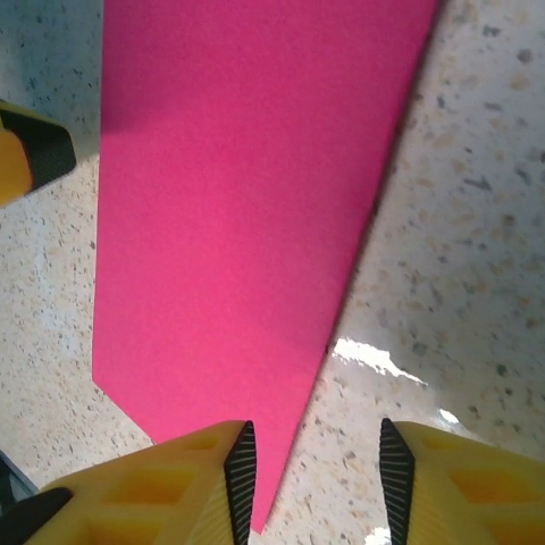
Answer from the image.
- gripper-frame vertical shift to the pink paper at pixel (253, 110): 6.0 centimeters up
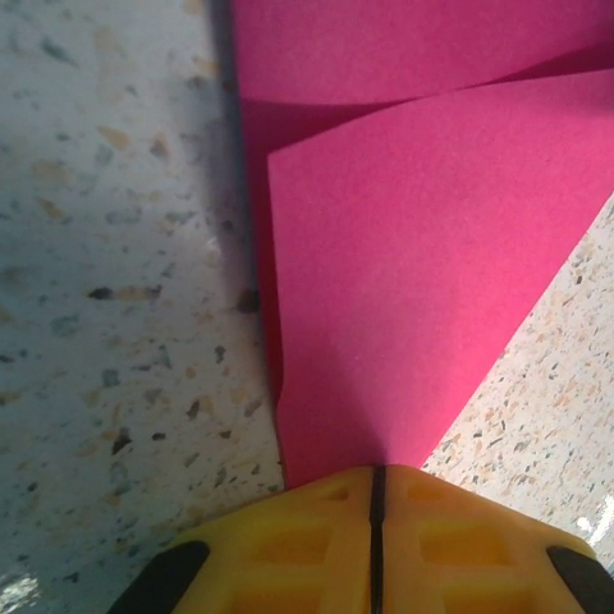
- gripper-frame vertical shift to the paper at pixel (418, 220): 5.1 centimeters up
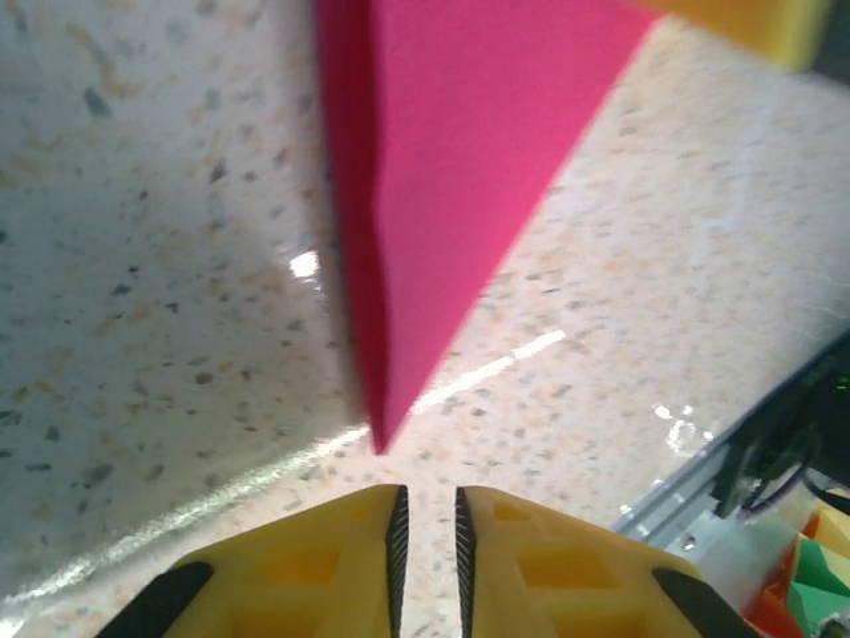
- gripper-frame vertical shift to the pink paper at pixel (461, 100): 6.6 centimeters up
